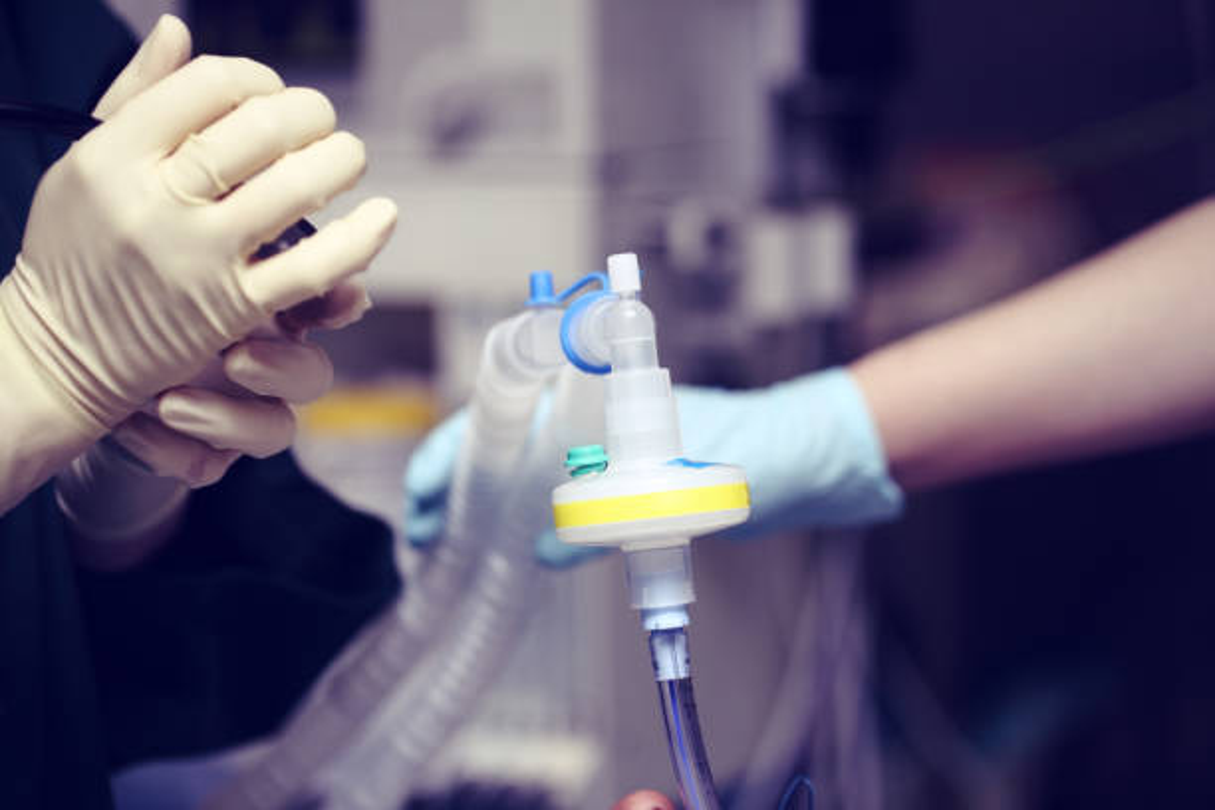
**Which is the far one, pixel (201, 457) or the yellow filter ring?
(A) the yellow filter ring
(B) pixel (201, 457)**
B

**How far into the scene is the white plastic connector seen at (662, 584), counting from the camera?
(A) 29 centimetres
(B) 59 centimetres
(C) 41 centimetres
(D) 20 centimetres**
B

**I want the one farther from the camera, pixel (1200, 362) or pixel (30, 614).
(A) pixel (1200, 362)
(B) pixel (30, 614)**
A

